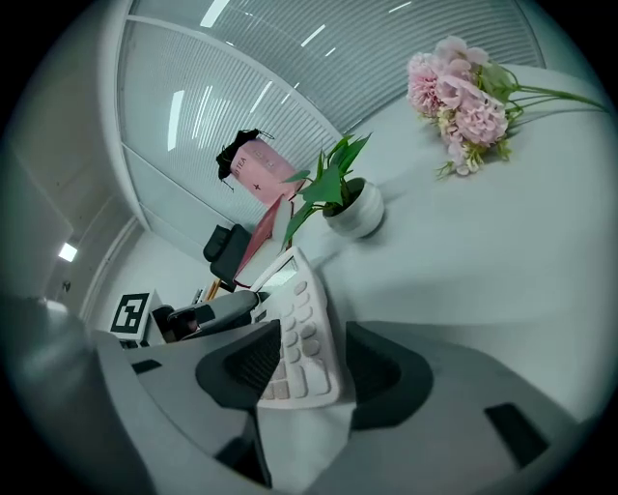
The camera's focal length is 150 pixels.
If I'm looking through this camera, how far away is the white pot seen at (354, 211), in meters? The depth is 0.122 meters.
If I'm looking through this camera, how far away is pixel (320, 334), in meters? The depth is 0.100 meters.
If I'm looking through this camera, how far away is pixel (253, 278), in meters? The depth is 0.334 meters.
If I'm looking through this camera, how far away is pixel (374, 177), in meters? The depth is 0.204 meters.
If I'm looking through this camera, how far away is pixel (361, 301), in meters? The depth is 0.118 meters.
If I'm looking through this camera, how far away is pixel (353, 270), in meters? The depth is 0.143 meters.
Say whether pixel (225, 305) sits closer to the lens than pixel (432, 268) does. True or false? false
